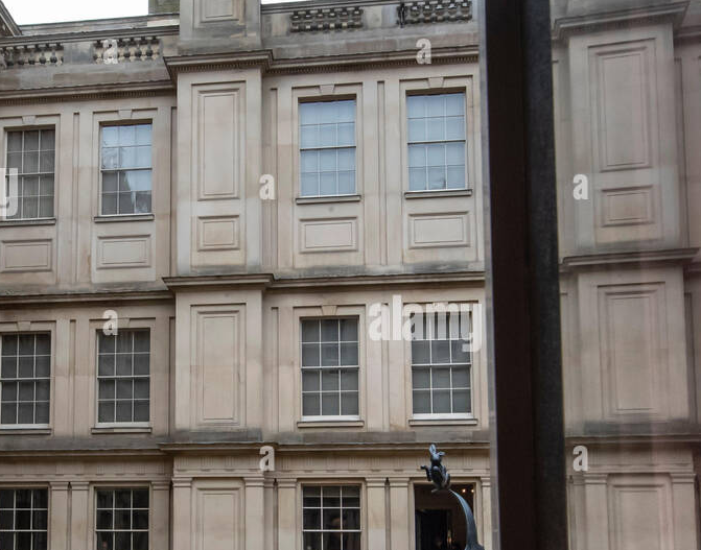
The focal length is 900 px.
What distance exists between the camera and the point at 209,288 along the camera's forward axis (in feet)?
66.6

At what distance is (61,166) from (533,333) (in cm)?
2146

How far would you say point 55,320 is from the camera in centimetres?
2153

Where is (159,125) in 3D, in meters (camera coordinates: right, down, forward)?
(-4.46, -3.46, 22.13)

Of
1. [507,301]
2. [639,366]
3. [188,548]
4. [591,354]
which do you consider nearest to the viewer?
[639,366]

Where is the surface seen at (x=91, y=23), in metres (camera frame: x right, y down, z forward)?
(-9.12, -8.84, 33.97)

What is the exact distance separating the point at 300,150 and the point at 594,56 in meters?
19.5

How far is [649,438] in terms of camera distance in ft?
5.17

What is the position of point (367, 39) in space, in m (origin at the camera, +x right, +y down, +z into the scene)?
(0.43, -5.38, 21.38)

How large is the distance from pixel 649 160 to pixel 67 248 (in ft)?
70.6

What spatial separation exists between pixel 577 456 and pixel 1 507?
21.2 meters

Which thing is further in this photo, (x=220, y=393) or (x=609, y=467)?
(x=220, y=393)

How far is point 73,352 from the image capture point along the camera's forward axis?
21270 millimetres

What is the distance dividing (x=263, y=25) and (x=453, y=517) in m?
12.3

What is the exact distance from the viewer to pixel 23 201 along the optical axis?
2262cm

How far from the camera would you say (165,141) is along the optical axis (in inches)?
869

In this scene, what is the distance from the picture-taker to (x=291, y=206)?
2093cm

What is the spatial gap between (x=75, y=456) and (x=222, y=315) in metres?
4.65

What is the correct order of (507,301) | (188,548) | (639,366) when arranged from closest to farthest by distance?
(639,366) < (507,301) < (188,548)

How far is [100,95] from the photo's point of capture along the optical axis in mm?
22493

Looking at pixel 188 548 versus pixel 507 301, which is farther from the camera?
pixel 188 548

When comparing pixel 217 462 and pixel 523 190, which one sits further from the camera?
pixel 217 462

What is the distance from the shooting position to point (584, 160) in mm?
2058
